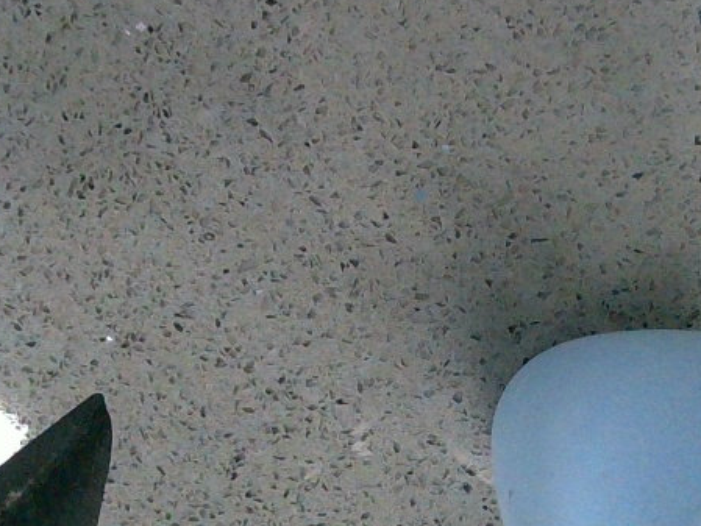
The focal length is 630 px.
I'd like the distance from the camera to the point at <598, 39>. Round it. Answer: 17 centimeters
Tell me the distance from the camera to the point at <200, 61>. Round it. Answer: 16 centimeters
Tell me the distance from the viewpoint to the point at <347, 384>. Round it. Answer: 17 centimeters
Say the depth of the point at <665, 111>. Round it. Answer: 17 centimeters
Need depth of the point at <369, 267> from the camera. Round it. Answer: 17 centimeters
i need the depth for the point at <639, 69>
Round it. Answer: 17 centimeters
